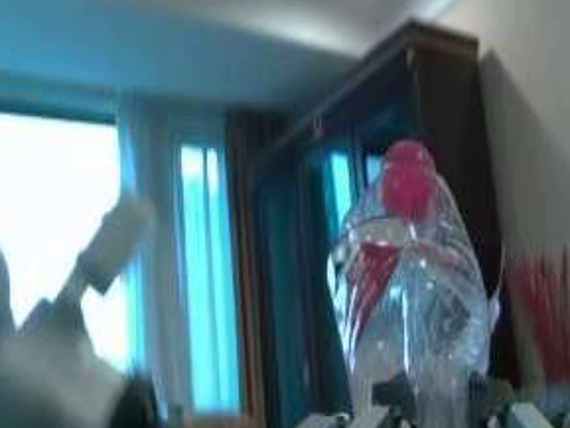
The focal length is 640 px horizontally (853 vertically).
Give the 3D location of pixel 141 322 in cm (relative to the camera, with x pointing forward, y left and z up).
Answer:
(378.0, 77.8, -44.9)

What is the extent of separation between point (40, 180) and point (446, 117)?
229.2 centimetres

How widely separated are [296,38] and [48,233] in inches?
63.06

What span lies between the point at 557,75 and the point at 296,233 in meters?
1.589

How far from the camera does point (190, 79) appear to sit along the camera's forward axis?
3.549 meters

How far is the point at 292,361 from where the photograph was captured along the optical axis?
3579mm

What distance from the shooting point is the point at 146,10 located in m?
2.882

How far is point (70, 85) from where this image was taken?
3.784 metres

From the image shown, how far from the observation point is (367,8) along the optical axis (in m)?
3.442

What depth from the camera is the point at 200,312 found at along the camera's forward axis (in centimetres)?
395.4

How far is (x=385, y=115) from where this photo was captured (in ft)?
9.169

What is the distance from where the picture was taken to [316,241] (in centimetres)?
332.0

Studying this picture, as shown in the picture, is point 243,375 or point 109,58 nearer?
point 109,58

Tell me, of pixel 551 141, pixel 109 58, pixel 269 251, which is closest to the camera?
pixel 551 141

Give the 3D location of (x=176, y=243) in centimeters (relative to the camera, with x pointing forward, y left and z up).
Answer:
(394.7, 61.5, -12.5)

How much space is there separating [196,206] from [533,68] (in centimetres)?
218.4

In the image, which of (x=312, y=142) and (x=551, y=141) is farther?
(x=312, y=142)
